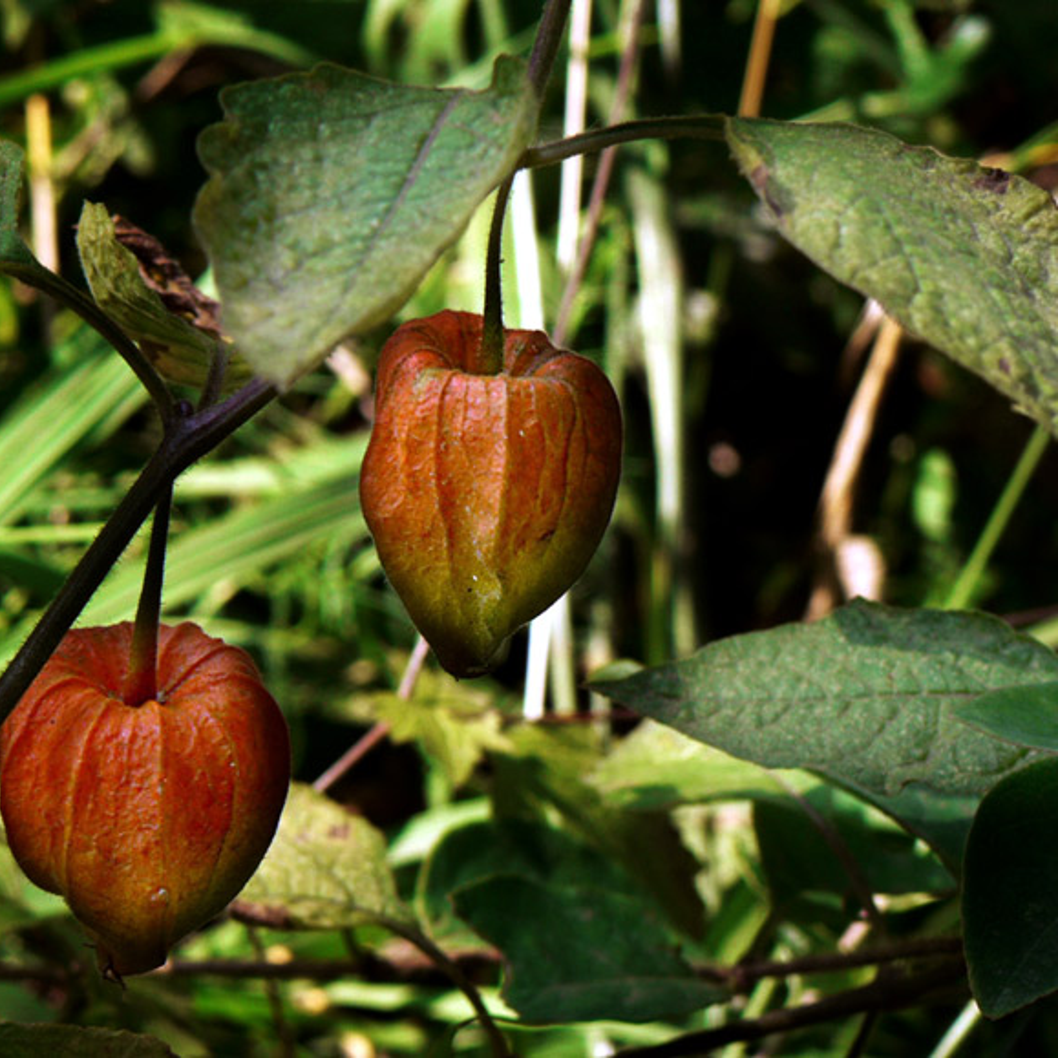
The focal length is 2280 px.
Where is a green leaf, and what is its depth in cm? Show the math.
Location: (344, 198)
Edges: (223, 296), (519, 63)
Size in pixels = sqrt((519 - 223)**2 + (296 - 63)**2) = 377 px
True size ~ 4.5 cm
Distance from the camera = focal length * true size / size in pixels = 2280 * 4.5 / 377 = 27.2 cm
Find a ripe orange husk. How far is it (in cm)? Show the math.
Location: (485, 479)
Edges: (474, 673), (481, 318)
Size in pixels = sqrt((481 - 474)**2 + (673 - 318)**2) = 355 px
True size ~ 4.7 cm
Distance from the camera = focal length * true size / size in pixels = 2280 * 4.7 / 355 = 30.2 cm
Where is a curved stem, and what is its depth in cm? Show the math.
Location: (148, 614)
Edges: (137, 704), (167, 488)
Size in pixels = sqrt((167 - 137)**2 + (704 - 488)**2) = 218 px
True size ~ 3.1 cm
Distance from the camera = focal length * true size / size in pixels = 2280 * 3.1 / 218 = 32.4 cm
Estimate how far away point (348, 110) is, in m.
0.286
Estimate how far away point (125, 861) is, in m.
0.306
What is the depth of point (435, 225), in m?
0.263
